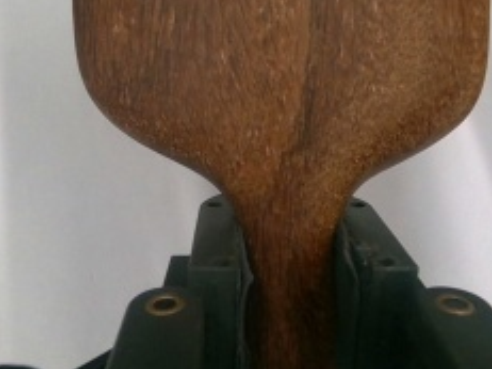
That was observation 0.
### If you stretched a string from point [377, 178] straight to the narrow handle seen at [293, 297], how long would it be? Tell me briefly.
Straight line: 11.1 cm.

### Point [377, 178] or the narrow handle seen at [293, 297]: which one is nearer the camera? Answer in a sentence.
The narrow handle seen at [293, 297] is closer.

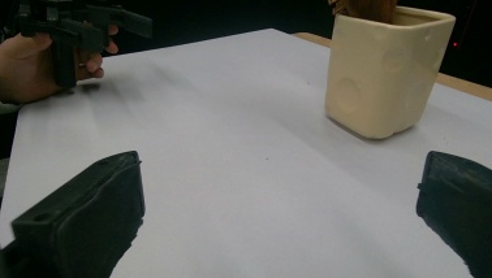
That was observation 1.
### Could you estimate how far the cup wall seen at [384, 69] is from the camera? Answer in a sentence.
I'd say 23.0 cm.

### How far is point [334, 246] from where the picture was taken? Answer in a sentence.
Point [334, 246] sits about 18.1 cm away.

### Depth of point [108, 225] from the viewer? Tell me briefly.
Around 7.0 cm.

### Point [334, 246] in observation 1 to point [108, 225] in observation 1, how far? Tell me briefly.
Roughly 15.2 cm.

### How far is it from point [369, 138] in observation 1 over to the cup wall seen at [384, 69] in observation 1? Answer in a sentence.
The distance is about 7.0 cm.

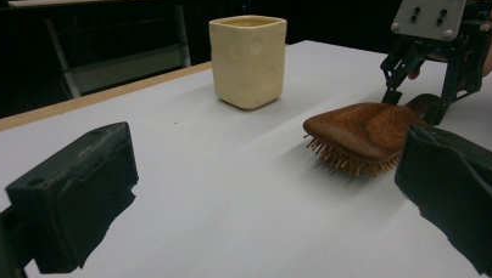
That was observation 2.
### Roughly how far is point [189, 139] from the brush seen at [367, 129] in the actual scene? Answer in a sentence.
It comes to 19.3 cm.

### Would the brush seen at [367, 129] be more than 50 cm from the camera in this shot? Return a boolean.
False

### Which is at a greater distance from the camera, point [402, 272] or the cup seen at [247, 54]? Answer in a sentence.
It's the cup seen at [247, 54].

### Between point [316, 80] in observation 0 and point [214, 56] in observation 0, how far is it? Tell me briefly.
Close to 1.9 cm.

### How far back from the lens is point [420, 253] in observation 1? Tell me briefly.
17.3 cm, roughly.

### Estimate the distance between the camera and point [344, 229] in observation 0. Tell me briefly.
Maybe 8.7 cm.

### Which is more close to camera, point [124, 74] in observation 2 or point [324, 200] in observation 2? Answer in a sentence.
Point [324, 200] in observation 2 is in front.

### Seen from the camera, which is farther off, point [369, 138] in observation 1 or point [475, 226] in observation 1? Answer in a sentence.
Point [369, 138] in observation 1 is deeper.

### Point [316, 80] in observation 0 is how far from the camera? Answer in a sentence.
It's roughly 8.5 cm from the lens.

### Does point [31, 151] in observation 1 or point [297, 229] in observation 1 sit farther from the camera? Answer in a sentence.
Point [31, 151] in observation 1 is the farther one.

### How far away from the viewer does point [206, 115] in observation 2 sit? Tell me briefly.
Estimated at 36.4 cm.

